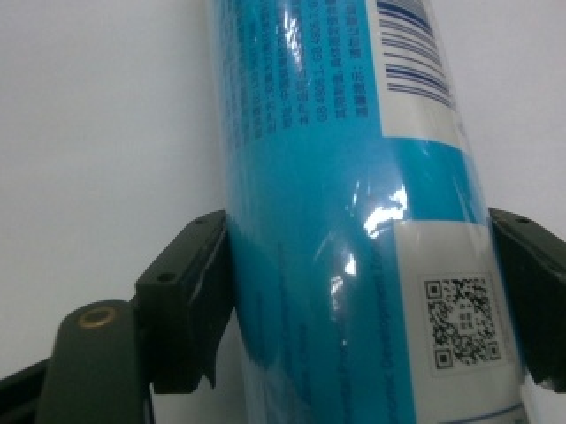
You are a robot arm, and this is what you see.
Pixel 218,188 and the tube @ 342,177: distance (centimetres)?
6.1 cm

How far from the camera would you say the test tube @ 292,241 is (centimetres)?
Test tube not found

